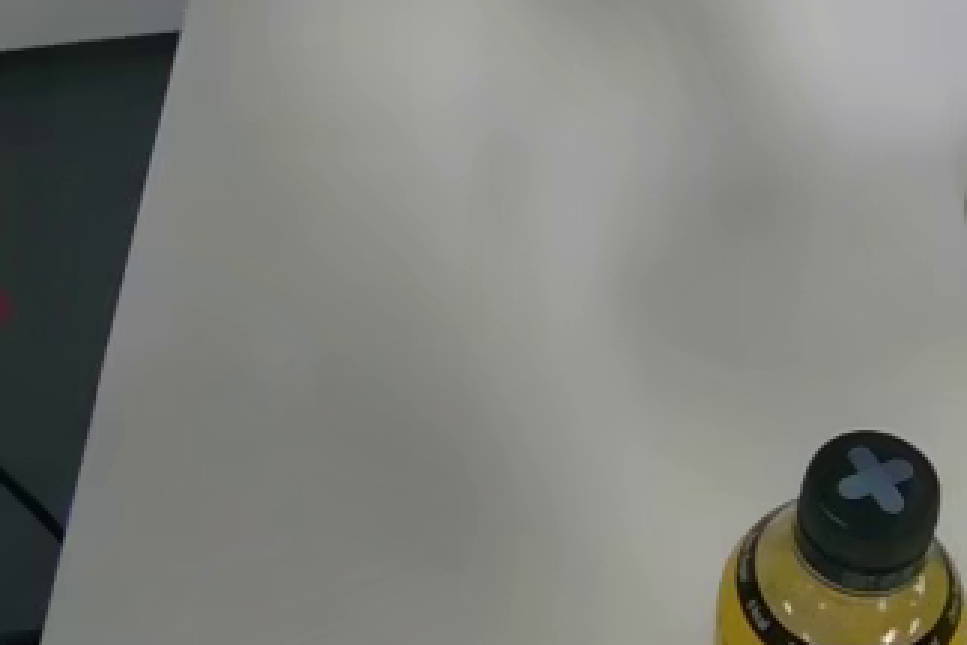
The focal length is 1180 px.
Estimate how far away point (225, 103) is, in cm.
69.8
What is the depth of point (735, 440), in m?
0.53
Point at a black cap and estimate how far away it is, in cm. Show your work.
Location: (858, 506)
Endpoints: (868, 431), (868, 586)
Size in the image = 586 - 431 = 155 px
Actual size ~ 3.5 cm
Distance = focal length * actual size / size in the image = 1180 * 3.5 / 155 = 26.6 cm
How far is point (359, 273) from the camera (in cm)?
60.1
